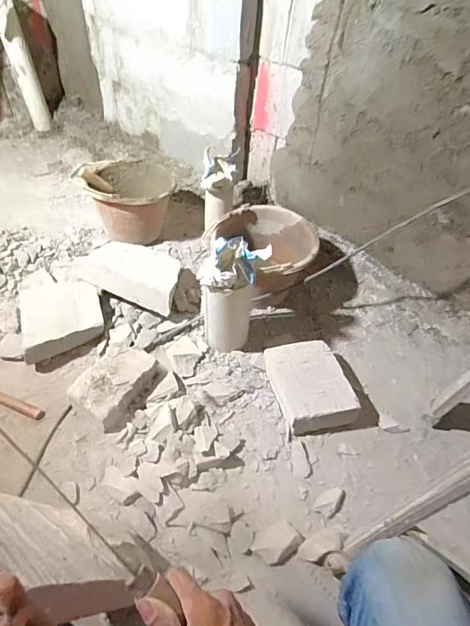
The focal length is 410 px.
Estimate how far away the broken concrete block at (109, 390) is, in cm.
99.3
